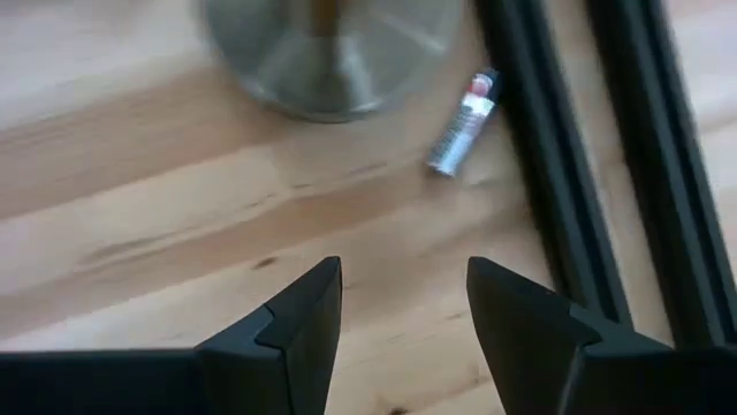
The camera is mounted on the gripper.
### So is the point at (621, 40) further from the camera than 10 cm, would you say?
Yes.

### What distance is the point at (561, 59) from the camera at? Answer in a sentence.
Its depth is about 17.8 cm.

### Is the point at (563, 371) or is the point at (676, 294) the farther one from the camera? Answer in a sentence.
The farther one is the point at (676, 294).

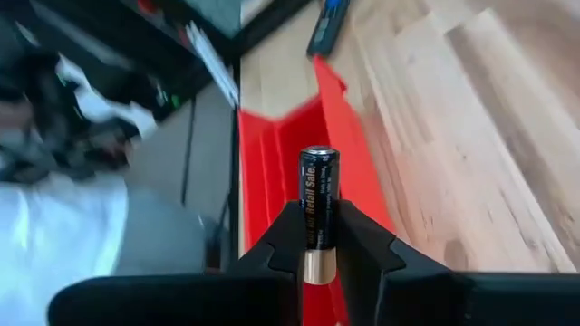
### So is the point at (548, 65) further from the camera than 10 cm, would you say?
Yes.

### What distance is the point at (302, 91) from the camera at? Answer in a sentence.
Its depth is about 42.8 cm.

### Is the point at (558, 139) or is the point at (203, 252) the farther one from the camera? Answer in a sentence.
The farther one is the point at (203, 252).

